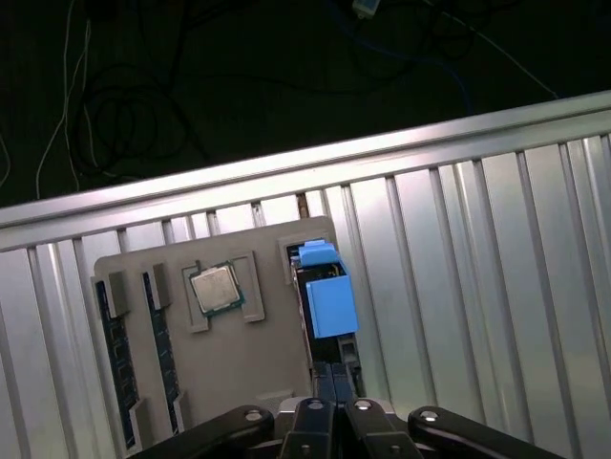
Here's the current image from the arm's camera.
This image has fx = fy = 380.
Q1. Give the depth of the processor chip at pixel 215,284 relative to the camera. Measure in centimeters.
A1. 30.9cm

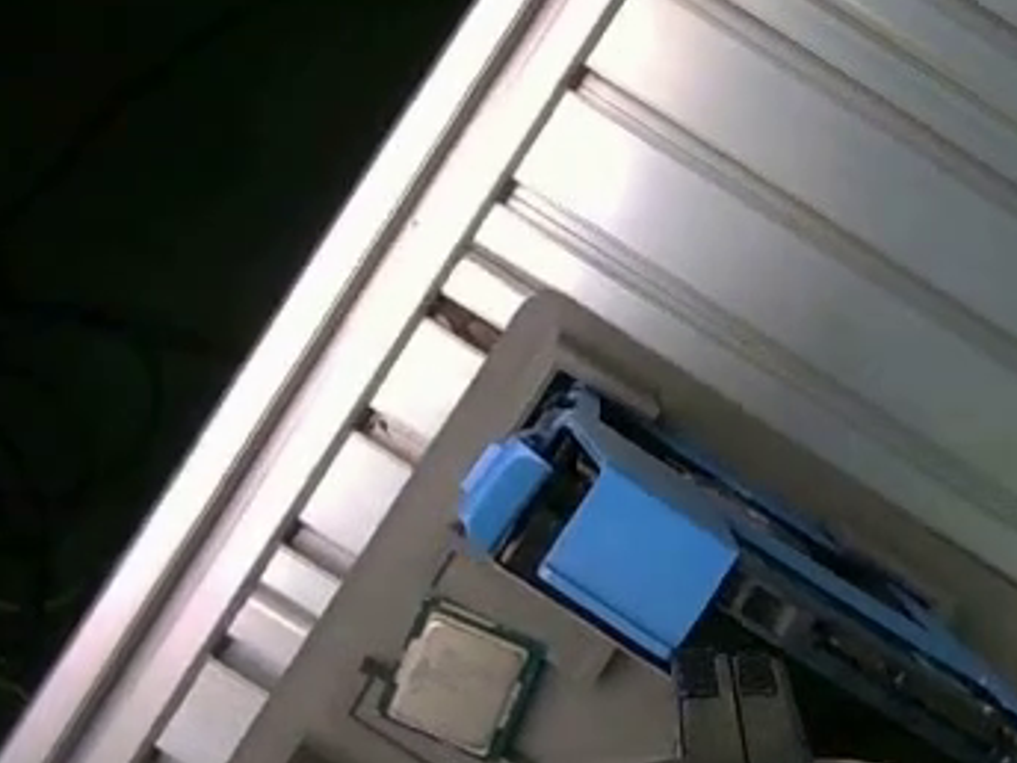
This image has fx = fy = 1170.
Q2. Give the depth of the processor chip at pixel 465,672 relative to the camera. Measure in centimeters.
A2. 32.6cm

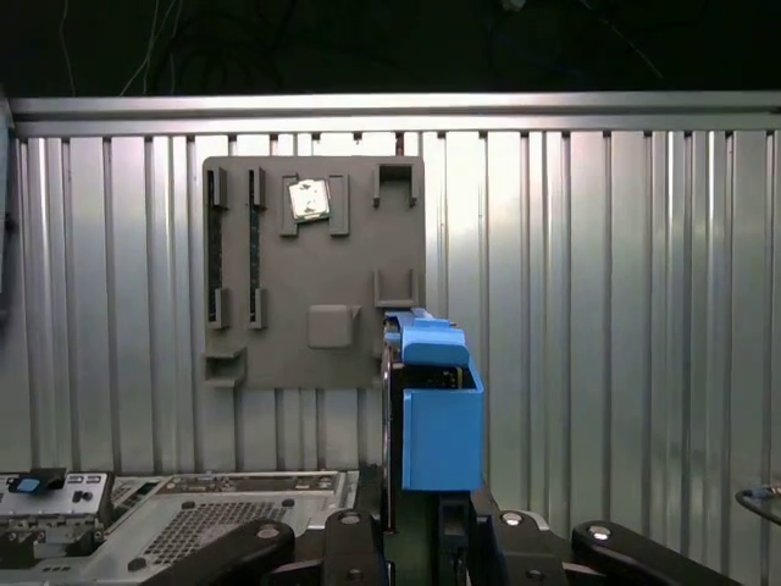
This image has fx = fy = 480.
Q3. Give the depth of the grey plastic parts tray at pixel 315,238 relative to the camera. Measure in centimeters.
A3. 44.8cm

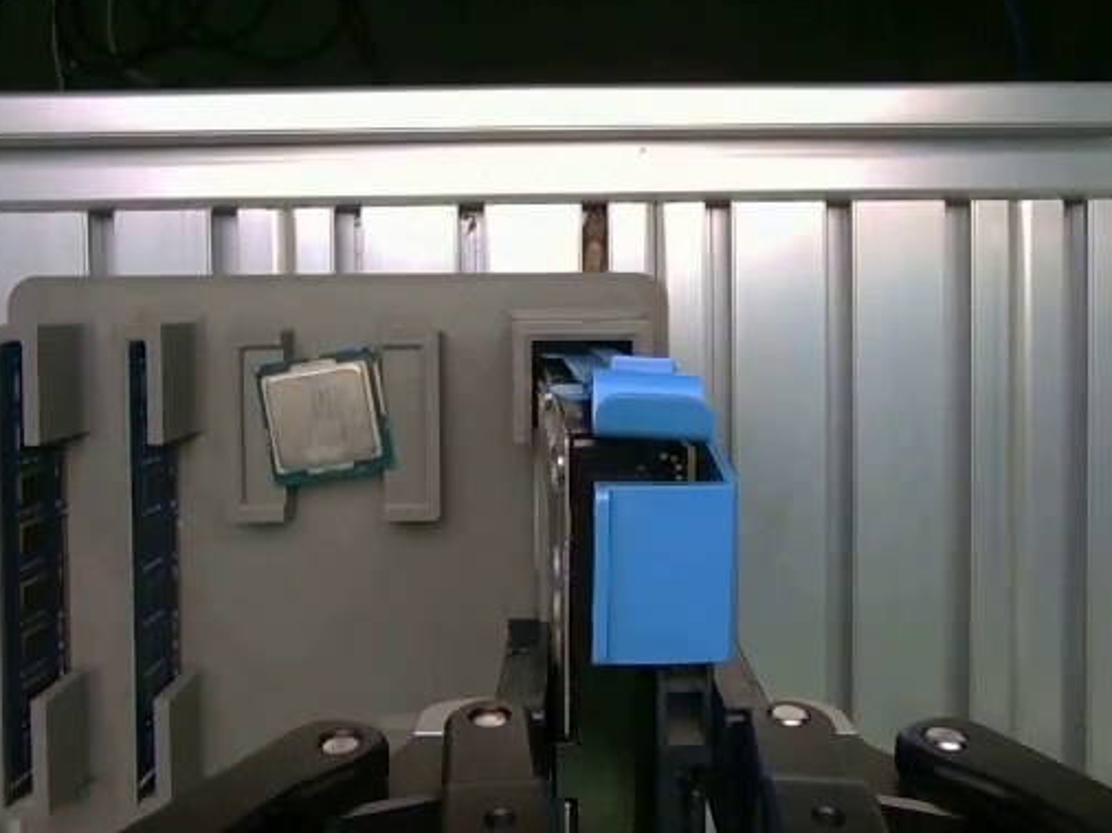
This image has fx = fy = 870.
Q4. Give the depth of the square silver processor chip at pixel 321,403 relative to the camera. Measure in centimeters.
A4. 26.1cm

